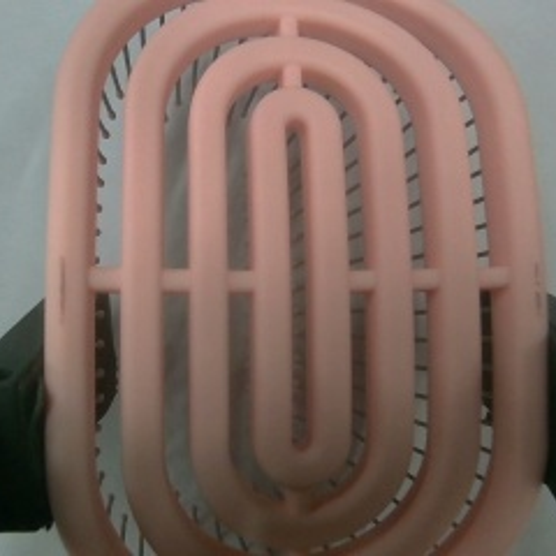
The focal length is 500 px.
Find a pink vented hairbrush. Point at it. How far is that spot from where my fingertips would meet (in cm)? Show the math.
Where the fingertips would meet: at (289, 306), depth ≈ 11.2 cm
Pink vented hairbrush: at (272, 316), depth ≈ 6.7 cm
Ahead = object depth - fingertip depth = 6.7 - 11.2 = -4.5 cm
Right of the fingertips ≈ -0.7 cm
Down from the fingertips ≈ -0.1 cm
Total distance = √(ahead² + right² + down²) = √((-4.5)² + (-0.7)² + (-0.1)²) = 4.6 cm
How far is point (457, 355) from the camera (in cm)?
6.7
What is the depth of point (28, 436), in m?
0.06
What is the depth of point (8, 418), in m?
0.06
